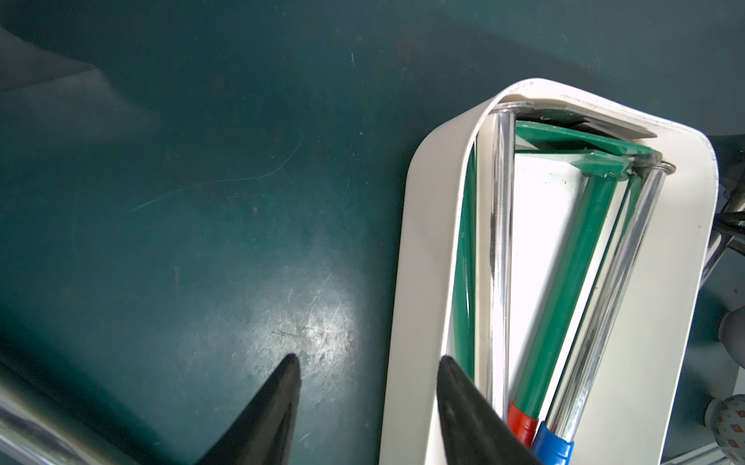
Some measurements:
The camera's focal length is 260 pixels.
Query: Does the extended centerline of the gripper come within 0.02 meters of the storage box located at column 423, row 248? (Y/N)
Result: N
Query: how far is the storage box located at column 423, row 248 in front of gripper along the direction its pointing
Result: About 71 millimeters, forward only.
